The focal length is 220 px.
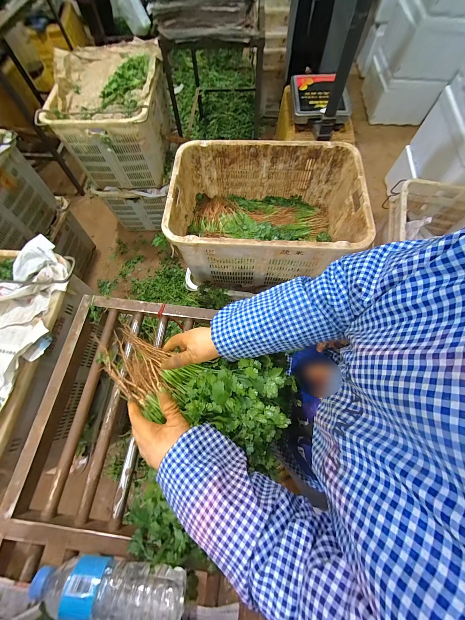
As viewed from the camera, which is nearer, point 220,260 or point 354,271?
point 354,271

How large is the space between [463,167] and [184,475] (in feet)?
5.615

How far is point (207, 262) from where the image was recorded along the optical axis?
0.846 m

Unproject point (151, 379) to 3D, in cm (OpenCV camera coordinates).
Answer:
(-15.6, 13.3, 43.0)

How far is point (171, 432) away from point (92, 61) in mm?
1796

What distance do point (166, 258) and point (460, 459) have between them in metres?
1.583

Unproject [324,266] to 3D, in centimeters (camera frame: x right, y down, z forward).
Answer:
(33.3, -15.8, 80.7)

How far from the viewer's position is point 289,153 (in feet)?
2.842

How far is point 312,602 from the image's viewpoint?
7.78 inches

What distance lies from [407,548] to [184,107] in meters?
2.910

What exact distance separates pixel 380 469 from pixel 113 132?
4.558ft

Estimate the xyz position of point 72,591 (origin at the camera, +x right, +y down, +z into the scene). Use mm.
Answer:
(-225, 396, 315)

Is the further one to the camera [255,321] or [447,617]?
[255,321]

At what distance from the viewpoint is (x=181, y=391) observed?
0.411 metres

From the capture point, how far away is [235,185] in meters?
1.019

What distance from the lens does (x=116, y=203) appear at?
1.367 meters

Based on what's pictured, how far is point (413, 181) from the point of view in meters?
1.154

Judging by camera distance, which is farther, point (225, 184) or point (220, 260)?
point (225, 184)

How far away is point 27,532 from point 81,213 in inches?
75.58

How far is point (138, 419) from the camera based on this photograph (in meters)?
0.369

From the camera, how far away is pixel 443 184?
1.172 metres

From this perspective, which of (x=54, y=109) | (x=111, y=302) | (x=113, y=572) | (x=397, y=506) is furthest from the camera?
(x=54, y=109)

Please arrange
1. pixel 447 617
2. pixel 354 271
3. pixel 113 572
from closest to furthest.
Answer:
pixel 447 617
pixel 354 271
pixel 113 572
